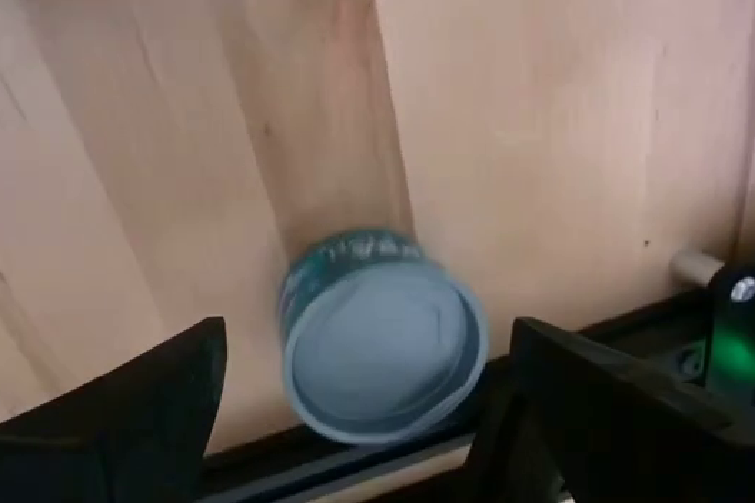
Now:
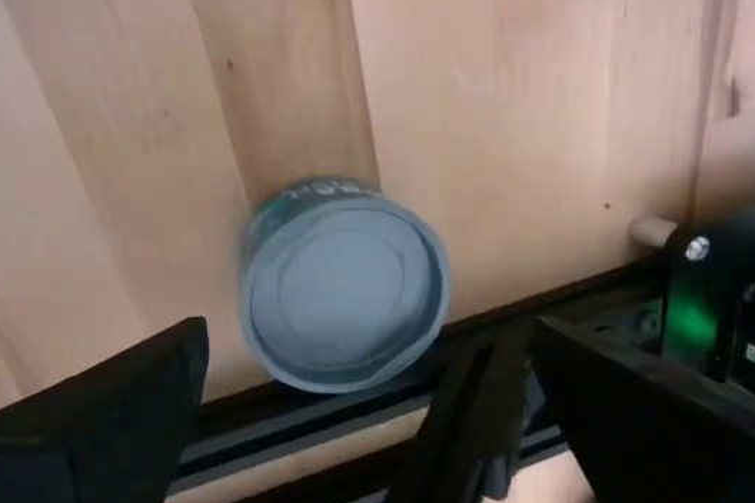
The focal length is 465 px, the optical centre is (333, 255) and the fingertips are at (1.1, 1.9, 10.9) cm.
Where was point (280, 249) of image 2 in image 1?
[320, 312]
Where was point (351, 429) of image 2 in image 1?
[386, 471]
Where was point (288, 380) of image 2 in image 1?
[327, 432]
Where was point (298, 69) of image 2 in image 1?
[333, 130]
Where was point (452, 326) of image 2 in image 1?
[489, 370]
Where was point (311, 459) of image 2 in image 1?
[345, 498]
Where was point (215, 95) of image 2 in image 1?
[252, 159]
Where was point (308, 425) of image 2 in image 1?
[342, 469]
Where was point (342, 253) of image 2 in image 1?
[380, 313]
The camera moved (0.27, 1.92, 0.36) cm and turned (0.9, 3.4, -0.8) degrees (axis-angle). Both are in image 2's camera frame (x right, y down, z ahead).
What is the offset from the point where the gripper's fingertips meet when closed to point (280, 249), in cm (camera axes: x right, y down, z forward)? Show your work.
In image 1: (320, 312)
Lens distortion: small
Corrected for the turn = (320, 312) rotated by (-0.9, -3.4, 0.8) degrees = (291, 319)
Parallax in y = 319 - 249 = 70 px
Pixels from centre = 319 - 255 = 64 px
Depth = (focal length · move down - pixels from centre · move ahead) / parallax = (465 · 1.92 - 64 · 0.36) / 70 = (892.8 - 23.04) / 70 = 869.76 / 70 = 12.4 cm
Right of the camera = (x - centre x) · depth / focal length = (280 - 333) · 12.4 / 465 = -1.4 cm
Down from the camera = (y - centre y) · depth / focal length = (249 - 255) · 12.4 / 465 = -0.2 cm
Offset = (right, down, depth) - fingertips = (-1.4, -0.2, 12.4) - (1.1, 1.9, 10.9) = (-2.5, -2.1, 1.5) cm
Between the fingers? no
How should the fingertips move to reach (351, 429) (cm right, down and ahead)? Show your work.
In image 1: (386, 471)
Lens distortion: small
Corrected for the turn = (386, 471) rotated by (-0.9, -3.4, 0.8) degrees = (355, 479)
Parallax in y = 479 - 429 = 50 px
Pixels from centre = 479 - 255 = 224 px
Depth = (focal length · move down - pixels from centre · move ahead) / parallax = (465 · 1.92 - 224 · 0.36) / 50 = (892.8 - 80.64) / 50 = 812.16 / 50 = 16.2 cm
Right of the camera = (x - centre x) · depth / focal length = (351 - 333) · 16.2 / 465 = 0.6 cm
Down from the camera = (y - centre y) · depth / focal length = (429 - 255) · 16.2 / 465 = 6.1 cm
Offset = (right, down, depth) - fingertips = (0.6, 6.1, 16.2) - (1.1, 1.9, 10.9) = (-0.5, 4.2, 5.3) cm
Between the fingers? no
